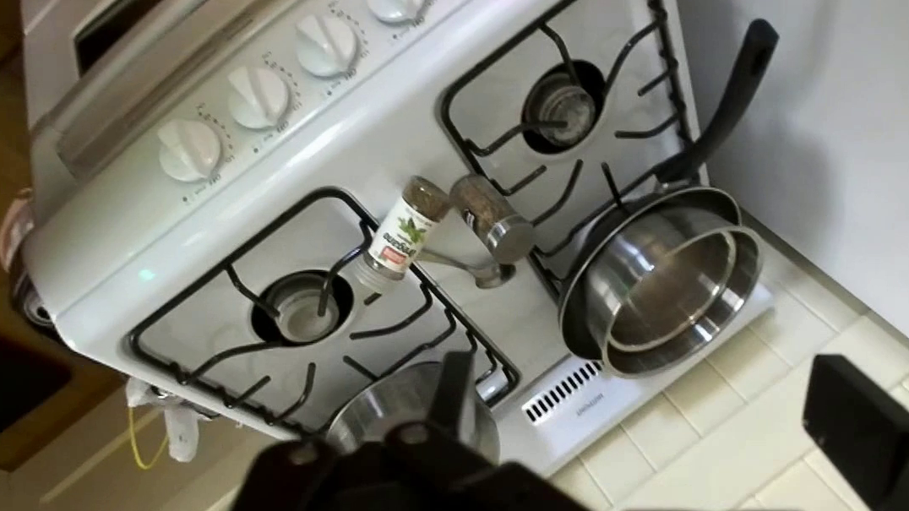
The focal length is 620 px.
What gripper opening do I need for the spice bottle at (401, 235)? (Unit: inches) 1.7 in
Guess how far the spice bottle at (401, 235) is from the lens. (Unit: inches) 22.7 in
